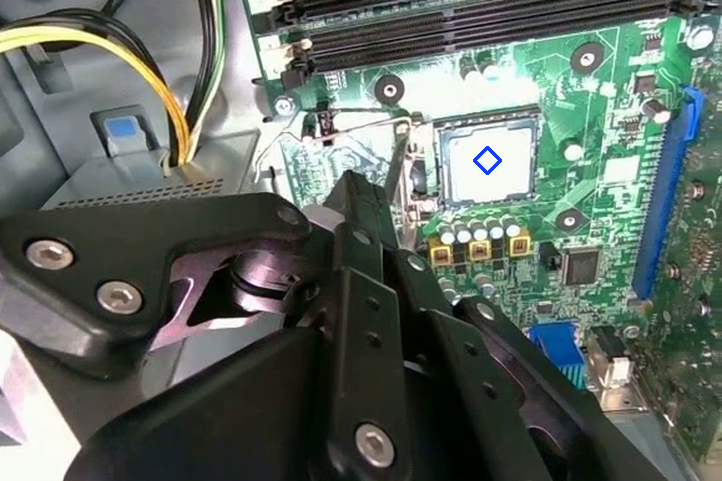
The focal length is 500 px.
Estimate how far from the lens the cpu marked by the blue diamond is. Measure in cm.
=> ~20.5cm
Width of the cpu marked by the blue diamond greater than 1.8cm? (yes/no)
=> yes
